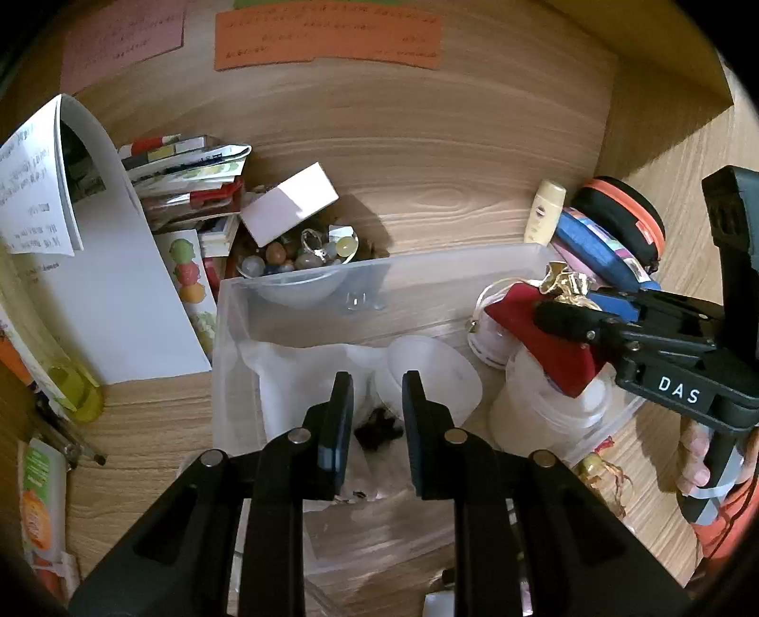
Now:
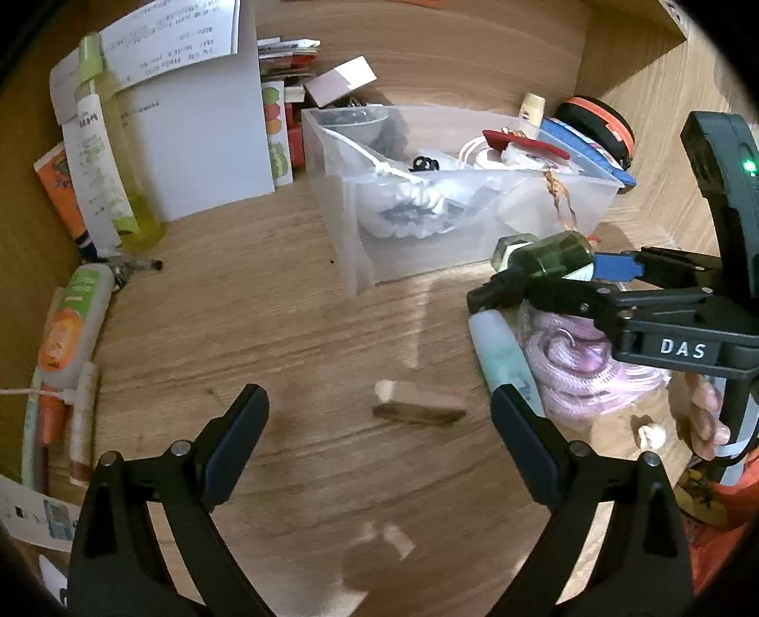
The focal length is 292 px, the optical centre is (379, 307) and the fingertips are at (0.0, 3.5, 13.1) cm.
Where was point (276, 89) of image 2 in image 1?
[189, 242]
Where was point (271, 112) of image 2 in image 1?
[188, 274]
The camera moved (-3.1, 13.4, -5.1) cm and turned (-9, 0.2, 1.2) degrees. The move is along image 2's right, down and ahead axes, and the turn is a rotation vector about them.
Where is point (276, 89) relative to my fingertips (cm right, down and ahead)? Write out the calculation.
In image 1: (189, 242)
Lens distortion: too large to triangulate
Depth ≈ 19.8 cm
Right of the camera ≈ -9.3 cm
Down from the camera ≈ -19.7 cm
Offset = (right, down, depth) − fingertips = (-9.3, -19.7, 19.8) − (0.0, 3.5, 13.1) = (-9.3, -23.2, 6.7) cm
Between the fingers? no
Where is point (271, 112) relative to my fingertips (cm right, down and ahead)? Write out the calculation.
In image 1: (188, 274)
Lens distortion: too large to triangulate
Depth ≈ 21.2 cm
Right of the camera ≈ -10.0 cm
Down from the camera ≈ -17.9 cm
Offset = (right, down, depth) − fingertips = (-10.0, -17.9, 21.2) − (0.0, 3.5, 13.1) = (-10.0, -21.4, 8.1) cm
Between the fingers? no
